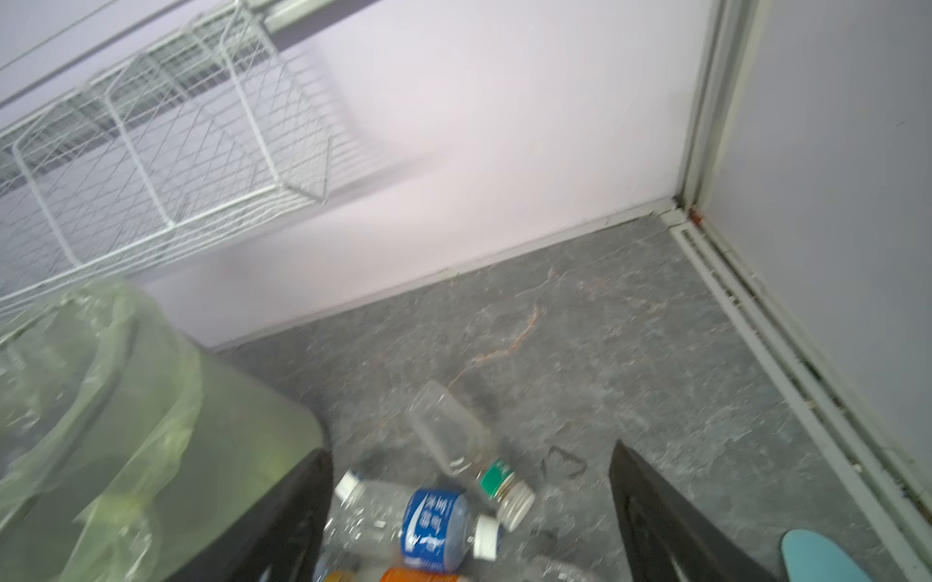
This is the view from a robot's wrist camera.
If the wrist camera were aimed at the white-capped bottle near (461, 443), which way should it pan to aim at the pale blue trowel, right or left?
Answer:
Right
In standard image pixel coordinates, would the check x(the white-capped bottle near (461, 443)) > x(the pale blue trowel) pass?
Answer:
No
